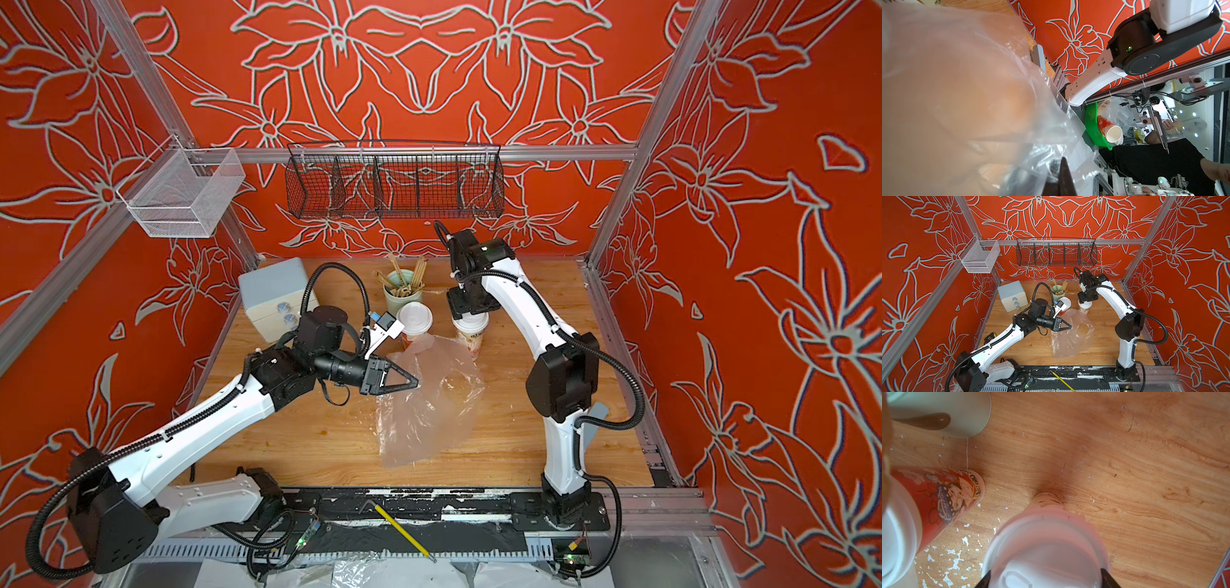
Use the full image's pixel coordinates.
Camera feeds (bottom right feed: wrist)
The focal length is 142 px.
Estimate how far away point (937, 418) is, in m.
0.153
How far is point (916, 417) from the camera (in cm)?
13.9
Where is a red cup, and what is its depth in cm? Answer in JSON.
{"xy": [948, 495], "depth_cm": 14.7}
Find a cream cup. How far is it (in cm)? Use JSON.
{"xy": [1041, 576], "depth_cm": 8.4}
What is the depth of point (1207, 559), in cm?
30.2
